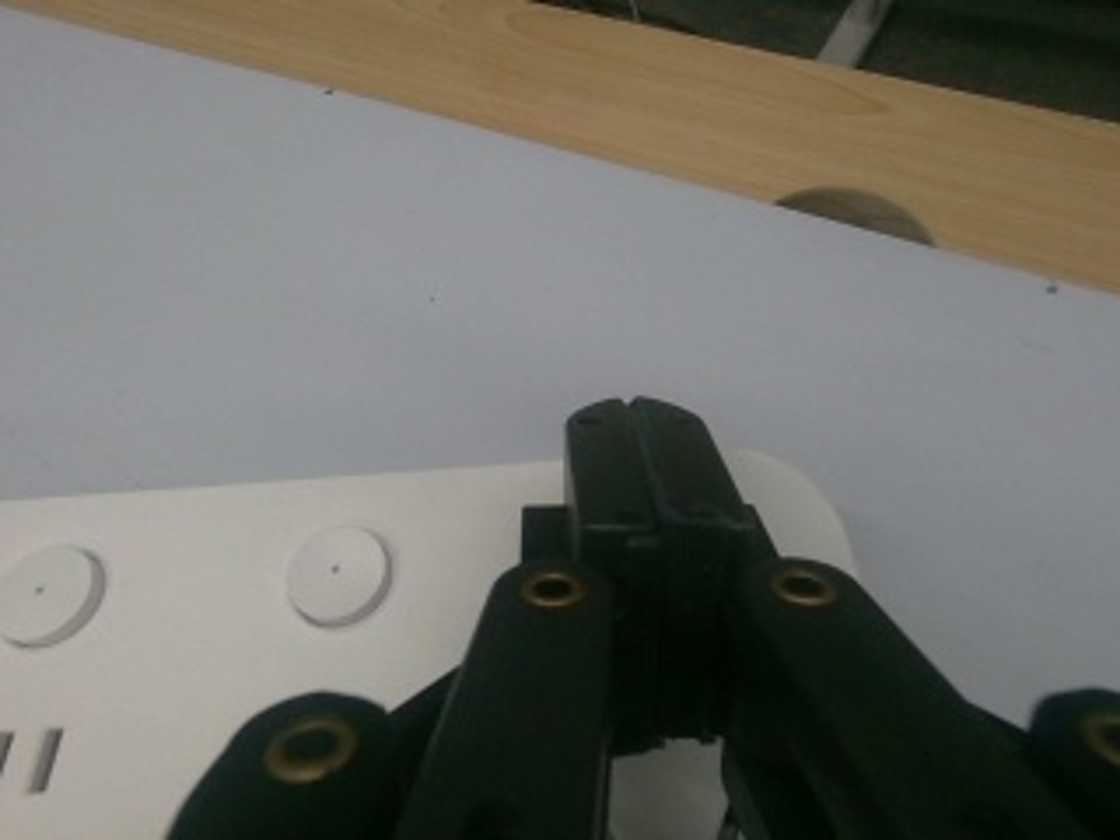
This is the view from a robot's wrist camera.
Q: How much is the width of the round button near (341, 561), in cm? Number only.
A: 1.5
